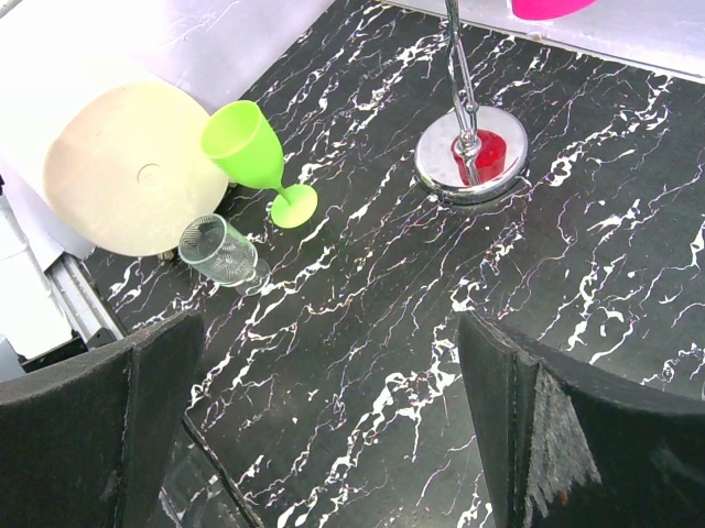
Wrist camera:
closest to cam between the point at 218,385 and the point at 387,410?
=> point at 387,410
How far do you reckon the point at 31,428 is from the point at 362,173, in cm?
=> 57.6
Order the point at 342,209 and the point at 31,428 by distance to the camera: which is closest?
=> point at 31,428
